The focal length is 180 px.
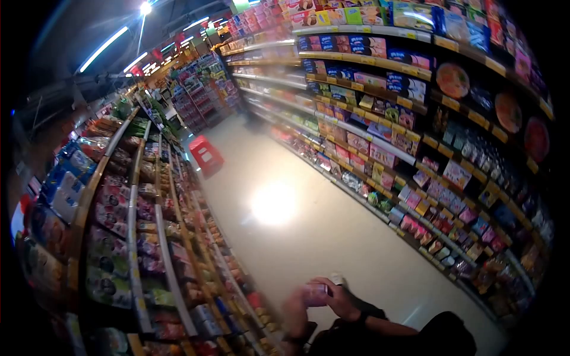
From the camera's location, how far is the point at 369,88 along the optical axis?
32.10 inches

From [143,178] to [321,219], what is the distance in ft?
6.101

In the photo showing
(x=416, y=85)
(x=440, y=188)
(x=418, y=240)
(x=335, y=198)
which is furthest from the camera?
(x=335, y=198)

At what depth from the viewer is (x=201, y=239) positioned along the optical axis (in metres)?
1.314

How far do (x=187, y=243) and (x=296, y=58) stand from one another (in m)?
1.492

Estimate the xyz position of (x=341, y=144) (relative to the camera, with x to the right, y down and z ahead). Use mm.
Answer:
(454, -273, 1398)

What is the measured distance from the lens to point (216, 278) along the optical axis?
1.024 m

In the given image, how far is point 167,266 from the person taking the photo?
649mm

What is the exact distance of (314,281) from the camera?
41.7cm

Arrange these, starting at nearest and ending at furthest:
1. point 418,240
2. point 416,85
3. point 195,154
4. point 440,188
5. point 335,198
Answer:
point 416,85, point 440,188, point 418,240, point 335,198, point 195,154

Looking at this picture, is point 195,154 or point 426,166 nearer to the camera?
point 426,166

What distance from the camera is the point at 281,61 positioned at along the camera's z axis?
1245 millimetres

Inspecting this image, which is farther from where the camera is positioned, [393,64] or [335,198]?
[335,198]

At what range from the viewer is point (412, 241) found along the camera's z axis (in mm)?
1155

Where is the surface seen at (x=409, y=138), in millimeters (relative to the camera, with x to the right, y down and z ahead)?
(663, -214, 789)

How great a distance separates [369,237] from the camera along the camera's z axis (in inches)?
62.39

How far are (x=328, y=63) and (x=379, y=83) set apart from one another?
0.357m

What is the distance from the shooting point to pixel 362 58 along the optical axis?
700 mm

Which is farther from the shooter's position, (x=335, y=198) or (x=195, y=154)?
(x=195, y=154)

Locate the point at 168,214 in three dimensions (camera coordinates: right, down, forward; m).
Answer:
(-0.825, 0.254, 1.087)

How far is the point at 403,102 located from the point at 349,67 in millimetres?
393

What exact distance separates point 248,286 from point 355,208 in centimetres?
123.9

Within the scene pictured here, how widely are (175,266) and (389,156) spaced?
1.422m
